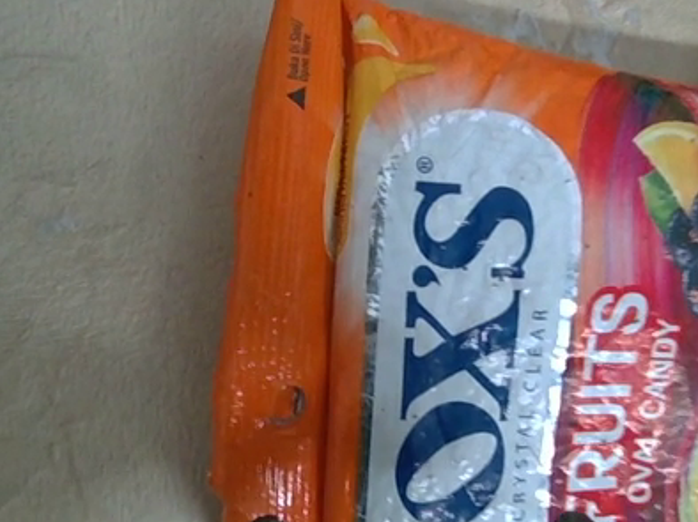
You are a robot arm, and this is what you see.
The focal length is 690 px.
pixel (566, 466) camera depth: 12cm
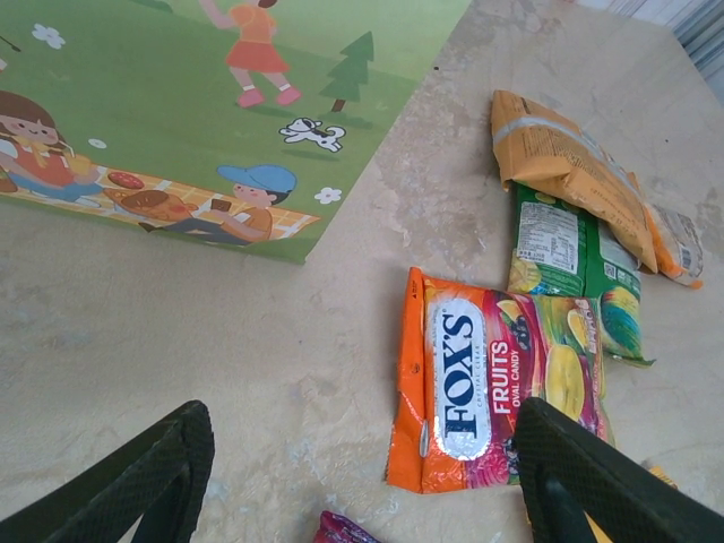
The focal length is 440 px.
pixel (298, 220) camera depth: 24cm
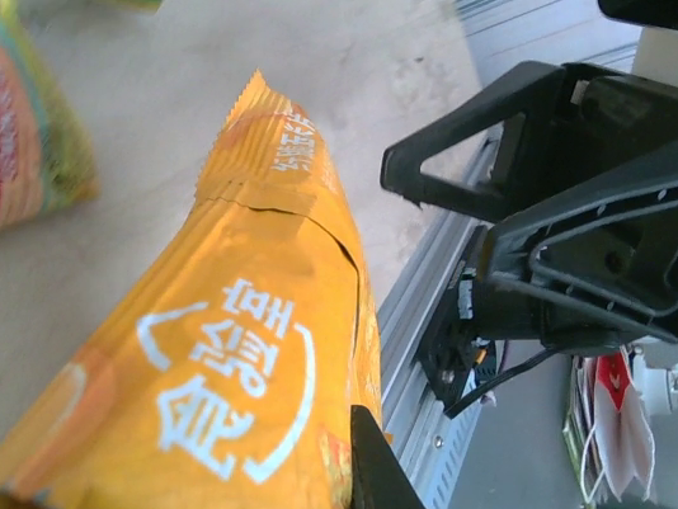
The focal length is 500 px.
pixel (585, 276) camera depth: 14cm
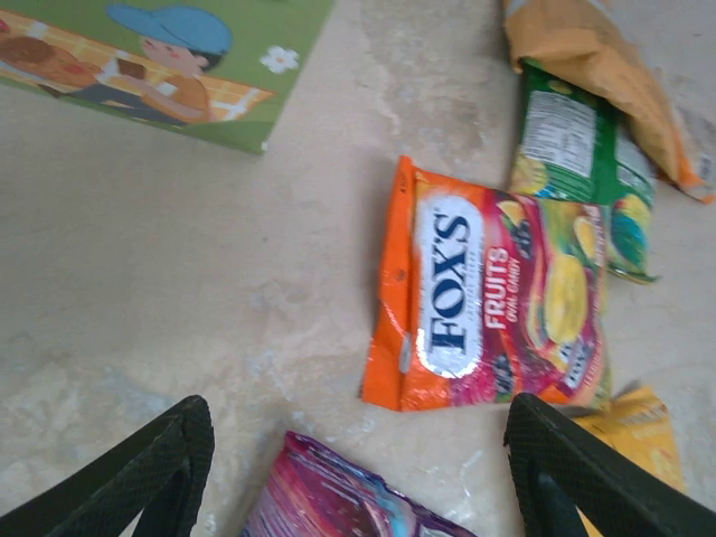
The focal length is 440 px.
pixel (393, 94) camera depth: 28cm
